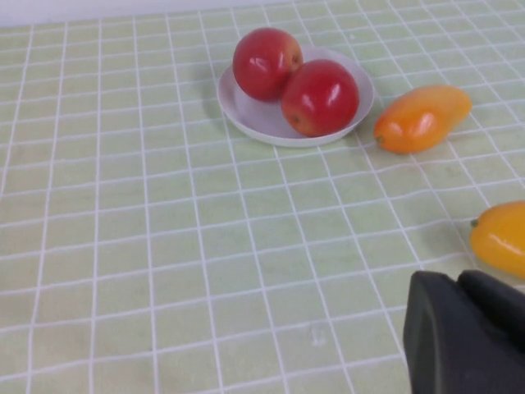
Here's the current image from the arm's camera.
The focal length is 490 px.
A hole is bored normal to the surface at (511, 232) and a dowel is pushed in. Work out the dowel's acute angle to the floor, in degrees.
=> Approximately 61 degrees.
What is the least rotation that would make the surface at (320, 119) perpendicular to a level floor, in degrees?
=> Approximately 10 degrees.
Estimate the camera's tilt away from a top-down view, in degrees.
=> Approximately 42 degrees.
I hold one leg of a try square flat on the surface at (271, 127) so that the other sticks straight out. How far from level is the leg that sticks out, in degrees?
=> Approximately 89 degrees.
